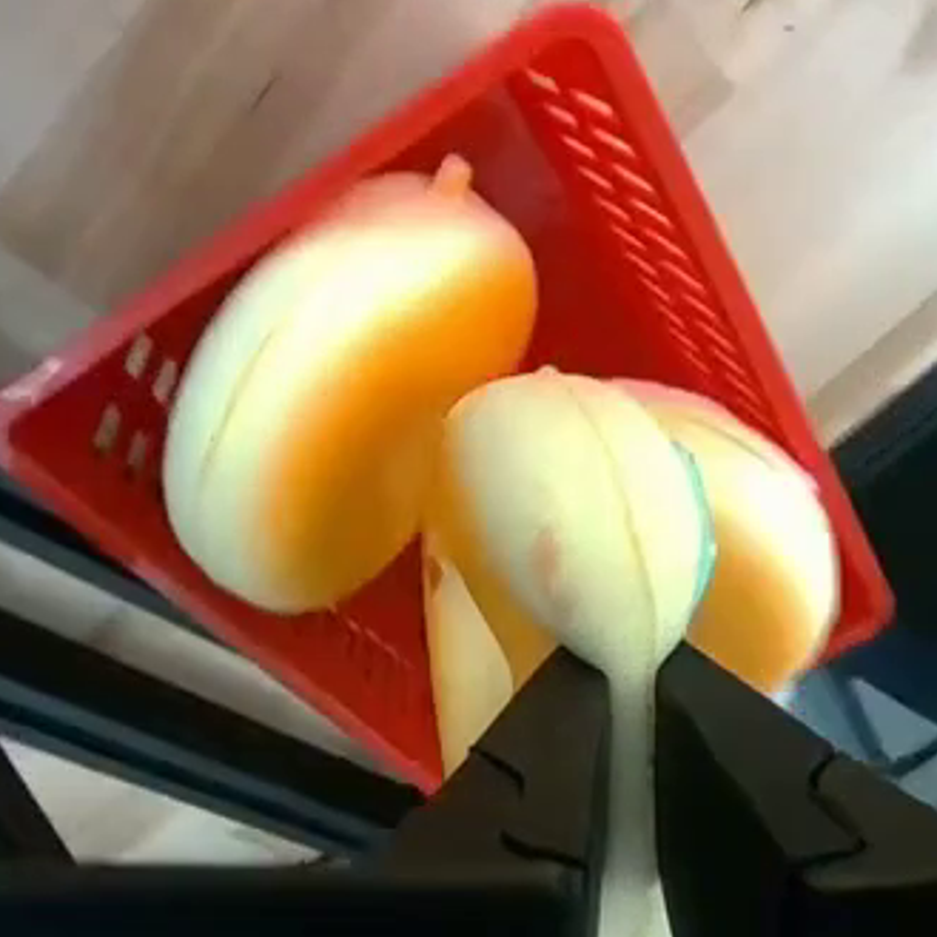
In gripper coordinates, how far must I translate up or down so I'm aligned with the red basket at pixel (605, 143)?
up: 6.0 cm
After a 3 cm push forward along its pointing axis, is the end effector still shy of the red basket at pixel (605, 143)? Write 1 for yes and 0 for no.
1
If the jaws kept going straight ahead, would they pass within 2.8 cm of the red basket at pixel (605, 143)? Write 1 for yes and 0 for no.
0
